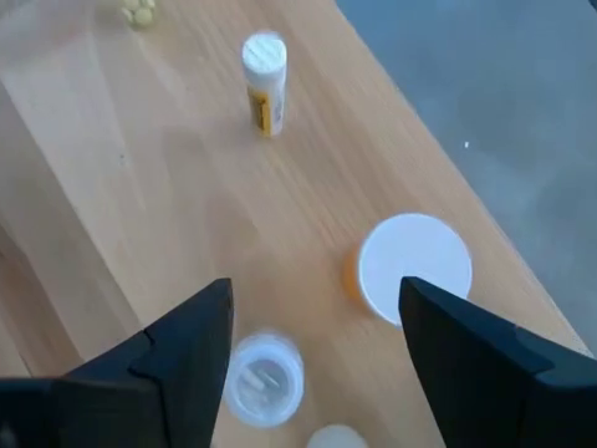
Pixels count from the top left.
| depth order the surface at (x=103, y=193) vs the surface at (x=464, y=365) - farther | The surface at (x=103, y=193) |
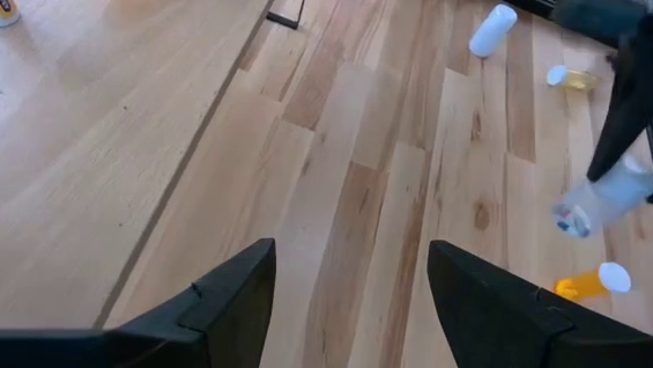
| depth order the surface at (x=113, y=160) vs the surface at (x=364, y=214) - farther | The surface at (x=364, y=214) |
